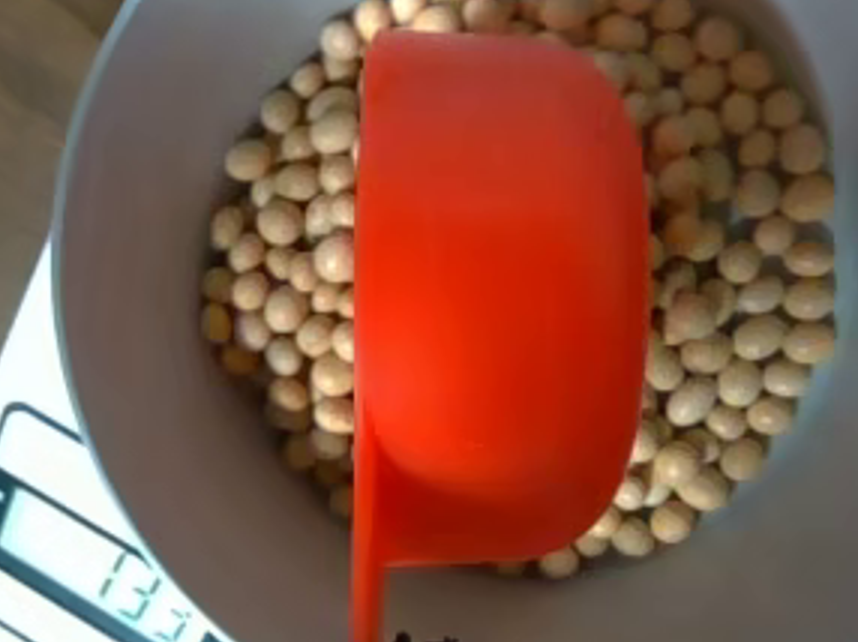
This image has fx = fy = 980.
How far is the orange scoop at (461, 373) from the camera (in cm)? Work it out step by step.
Physical size ~ 2.9 cm
Endpoints: (354, 373), (642, 375)
Apparent size = sqrt((642 - 354)**2 + (375 - 373)**2) = 288 px
Distance from the camera = focal length * physical size / apparent size = 980 * 2.9 / 288 = 9.9 cm
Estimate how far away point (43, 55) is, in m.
0.212
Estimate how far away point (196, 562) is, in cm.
13.6
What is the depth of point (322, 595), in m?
0.147
